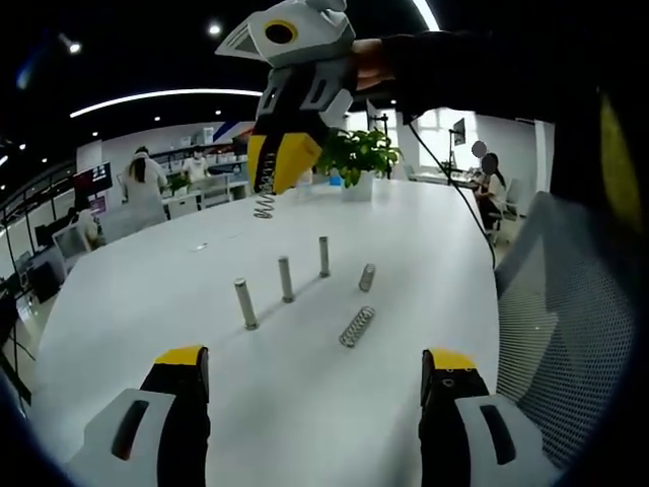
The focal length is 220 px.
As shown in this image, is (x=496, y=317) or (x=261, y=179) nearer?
(x=261, y=179)

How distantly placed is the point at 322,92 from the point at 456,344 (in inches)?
9.97

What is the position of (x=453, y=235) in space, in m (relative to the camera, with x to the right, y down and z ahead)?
(0.322, -0.038, 0.443)

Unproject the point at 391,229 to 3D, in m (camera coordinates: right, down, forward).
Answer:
(0.175, -0.054, 0.500)

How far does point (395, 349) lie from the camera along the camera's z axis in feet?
0.581

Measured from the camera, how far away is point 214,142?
4424 mm

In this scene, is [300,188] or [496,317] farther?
[300,188]

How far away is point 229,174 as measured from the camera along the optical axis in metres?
2.922

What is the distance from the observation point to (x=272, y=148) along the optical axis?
153 millimetres

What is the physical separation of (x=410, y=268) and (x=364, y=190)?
609 millimetres

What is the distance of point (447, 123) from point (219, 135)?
574.6 centimetres

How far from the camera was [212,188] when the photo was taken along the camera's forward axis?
2.687 meters

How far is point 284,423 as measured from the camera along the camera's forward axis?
0.116 m

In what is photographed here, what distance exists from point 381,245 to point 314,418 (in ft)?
1.134

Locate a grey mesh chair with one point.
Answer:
[568, 336]

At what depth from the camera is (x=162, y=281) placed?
12.40 inches

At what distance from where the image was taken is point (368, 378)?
151 mm

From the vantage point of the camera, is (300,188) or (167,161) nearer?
(300,188)

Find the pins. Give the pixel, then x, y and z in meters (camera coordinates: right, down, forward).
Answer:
(286,279), at (-0.039, 0.032, 0.248)
